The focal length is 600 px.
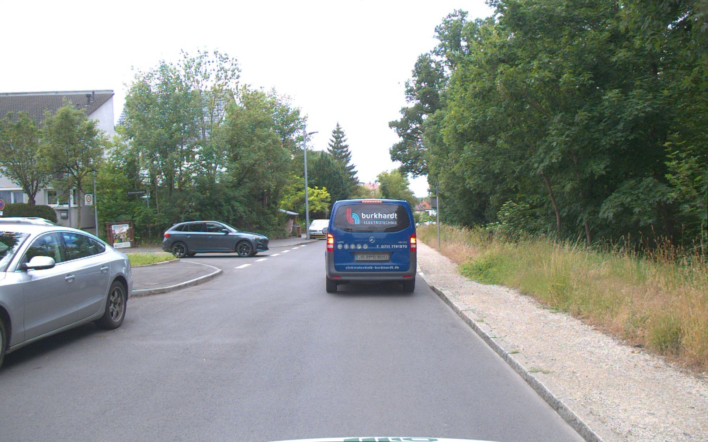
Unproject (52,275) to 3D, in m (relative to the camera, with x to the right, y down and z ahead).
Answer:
(-3.38, 0.61, 6.54)

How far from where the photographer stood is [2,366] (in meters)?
5.67

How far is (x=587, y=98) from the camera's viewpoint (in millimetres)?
19145

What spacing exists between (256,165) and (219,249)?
12863 mm

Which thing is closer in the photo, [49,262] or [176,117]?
[49,262]

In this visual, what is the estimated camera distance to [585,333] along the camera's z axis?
23.9 feet

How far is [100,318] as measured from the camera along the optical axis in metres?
7.72

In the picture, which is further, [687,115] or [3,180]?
[3,180]

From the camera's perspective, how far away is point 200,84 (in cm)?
3394

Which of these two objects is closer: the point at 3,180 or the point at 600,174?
the point at 600,174

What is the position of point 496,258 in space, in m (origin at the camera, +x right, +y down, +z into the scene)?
(3.38, 0.96, 14.75)

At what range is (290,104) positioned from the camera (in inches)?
1740

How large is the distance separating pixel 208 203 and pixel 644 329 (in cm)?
3055

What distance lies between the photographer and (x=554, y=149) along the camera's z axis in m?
18.6

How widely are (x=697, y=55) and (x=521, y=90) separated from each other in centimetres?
911

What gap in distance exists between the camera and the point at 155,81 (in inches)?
1300

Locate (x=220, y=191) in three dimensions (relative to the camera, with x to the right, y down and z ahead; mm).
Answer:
(-8221, -1468, 35120)

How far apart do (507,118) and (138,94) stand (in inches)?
836

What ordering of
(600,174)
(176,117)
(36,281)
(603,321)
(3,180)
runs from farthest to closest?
(3,180) > (176,117) > (600,174) > (603,321) > (36,281)

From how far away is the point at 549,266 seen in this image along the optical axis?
38.6ft

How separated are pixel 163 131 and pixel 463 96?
15838 mm

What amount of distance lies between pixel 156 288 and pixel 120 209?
21.9 m

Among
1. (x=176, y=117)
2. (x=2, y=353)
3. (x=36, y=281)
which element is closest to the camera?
(x=2, y=353)
